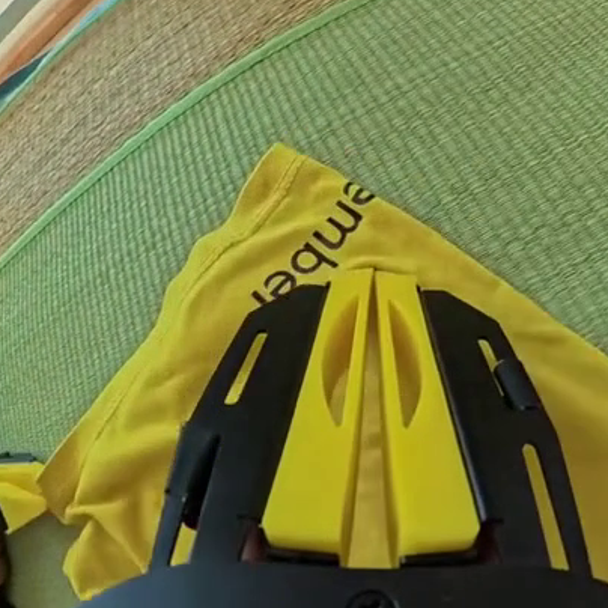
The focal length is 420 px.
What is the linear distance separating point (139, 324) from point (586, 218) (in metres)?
0.222

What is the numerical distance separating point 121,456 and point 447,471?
0.169 meters

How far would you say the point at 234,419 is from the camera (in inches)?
3.15

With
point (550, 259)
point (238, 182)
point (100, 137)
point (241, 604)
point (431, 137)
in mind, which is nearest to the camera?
point (241, 604)

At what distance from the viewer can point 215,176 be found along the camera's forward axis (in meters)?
0.226

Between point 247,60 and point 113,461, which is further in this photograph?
point 247,60

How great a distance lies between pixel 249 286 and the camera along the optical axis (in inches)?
7.42

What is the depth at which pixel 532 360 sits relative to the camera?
130 mm

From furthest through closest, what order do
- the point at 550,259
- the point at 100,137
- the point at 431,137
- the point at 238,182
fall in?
the point at 100,137
the point at 238,182
the point at 431,137
the point at 550,259

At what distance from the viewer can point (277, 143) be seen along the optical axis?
206 millimetres

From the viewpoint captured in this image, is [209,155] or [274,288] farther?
[209,155]

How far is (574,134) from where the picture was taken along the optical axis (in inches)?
5.85

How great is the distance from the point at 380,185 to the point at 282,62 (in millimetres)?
115

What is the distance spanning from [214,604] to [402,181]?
0.553ft

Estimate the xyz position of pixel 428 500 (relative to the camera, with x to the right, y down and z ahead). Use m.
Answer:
(0.019, 0.032, 0.063)

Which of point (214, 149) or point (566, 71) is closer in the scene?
point (566, 71)

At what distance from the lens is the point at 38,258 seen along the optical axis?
0.290 metres

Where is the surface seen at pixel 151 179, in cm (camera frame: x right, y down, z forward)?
(-9.7, -7.5, 25.1)

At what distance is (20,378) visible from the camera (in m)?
0.267

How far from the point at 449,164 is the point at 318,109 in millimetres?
80

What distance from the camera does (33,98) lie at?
0.389 metres

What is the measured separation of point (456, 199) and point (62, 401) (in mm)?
250

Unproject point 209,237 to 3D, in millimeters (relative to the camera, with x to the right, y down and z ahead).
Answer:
(-47, -33, 208)
